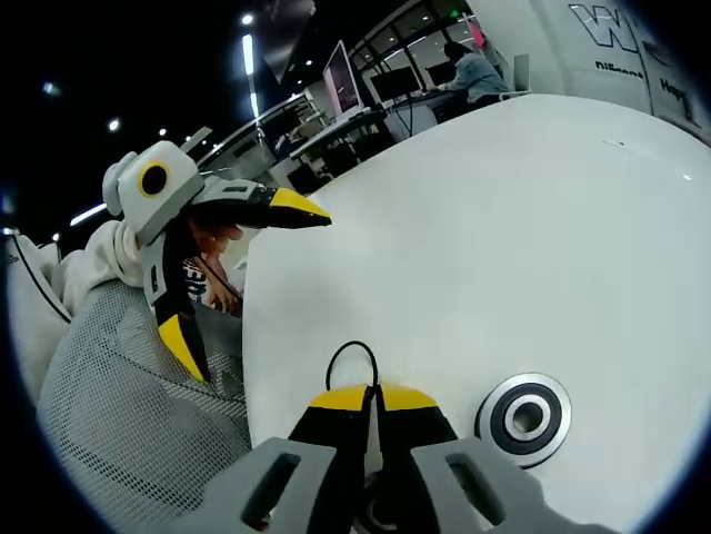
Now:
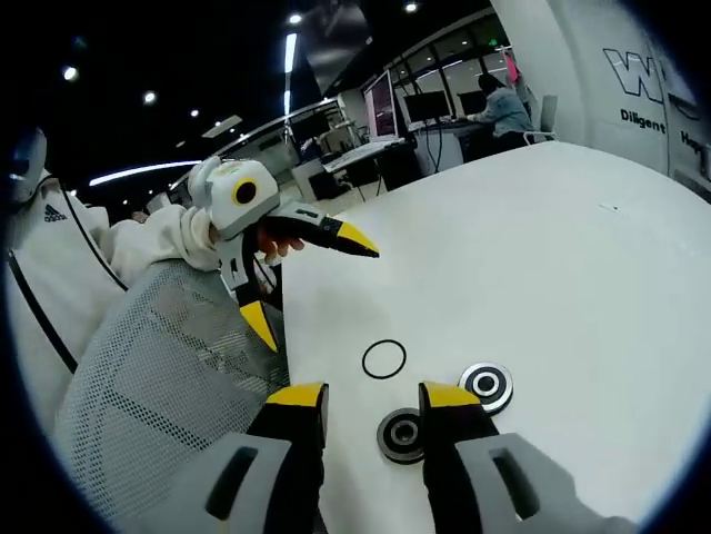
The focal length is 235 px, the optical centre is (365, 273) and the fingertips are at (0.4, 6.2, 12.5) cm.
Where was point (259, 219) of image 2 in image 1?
[181, 211]
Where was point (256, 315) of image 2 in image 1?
[173, 333]
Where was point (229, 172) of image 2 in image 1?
[136, 162]
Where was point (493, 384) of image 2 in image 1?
[542, 417]
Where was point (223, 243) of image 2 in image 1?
[145, 248]
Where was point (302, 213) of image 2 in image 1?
[231, 190]
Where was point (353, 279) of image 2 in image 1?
[316, 266]
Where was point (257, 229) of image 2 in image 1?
[188, 226]
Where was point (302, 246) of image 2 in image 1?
[241, 234]
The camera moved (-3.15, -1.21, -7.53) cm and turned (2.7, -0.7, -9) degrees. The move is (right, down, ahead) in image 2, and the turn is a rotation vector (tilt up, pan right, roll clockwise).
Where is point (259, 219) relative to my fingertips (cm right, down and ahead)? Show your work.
In image 1: (181, 211)
Lens distortion: too large to triangulate
Estimated depth ≈ 23.2 cm
Right of the camera ≈ -11.5 cm
Down from the camera ≈ -5.8 cm
From the fingertips = (right, down, depth) - fingertips = (-11.5, -5.8, 23.2) - (0.4, 6.2, 12.5) = (-11.9, -12.0, 10.7) cm
Would the fingertips close on that exact spot? no
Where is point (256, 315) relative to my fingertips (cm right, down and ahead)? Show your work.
In image 1: (173, 333)
Lens distortion: too large to triangulate
Estimated depth ≈ 18.8 cm
Right of the camera ≈ -9.6 cm
Down from the camera ≈ 3.7 cm
From the fingertips = (right, down, depth) - fingertips = (-9.6, 3.7, 18.8) - (0.4, 6.2, 12.5) = (-10.0, -2.5, 6.3) cm
Would the fingertips close on that exact spot? no
